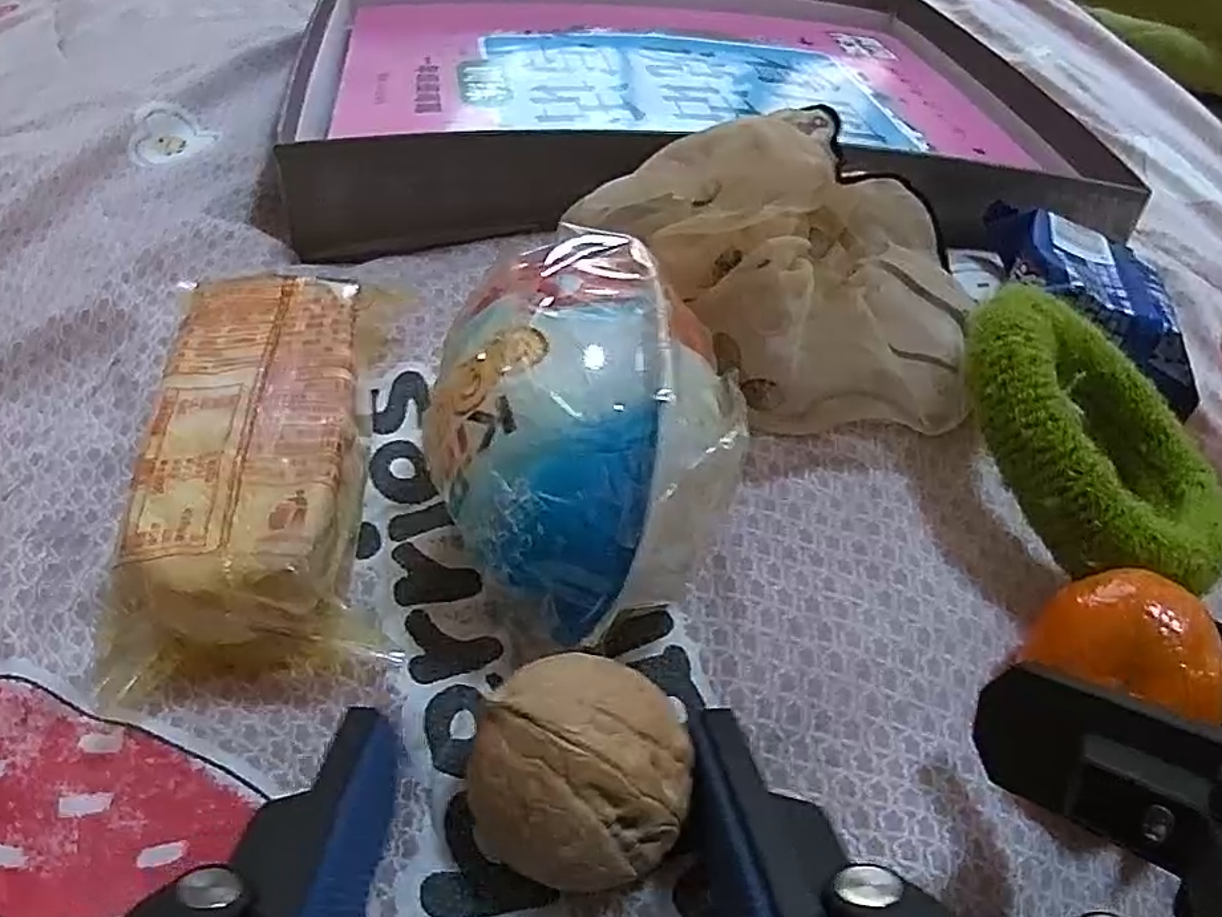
Camera-to-walnut @ (x=578, y=771) range? Answer: Approximately 9.7 cm.
In this image, is the walnut @ (x=578, y=771) narrower than 1 cm? Answer: No.
Report the point-to-point distance between the walnut @ (x=578, y=771) and the box @ (x=473, y=192). Answer: Approximately 16.1 cm.
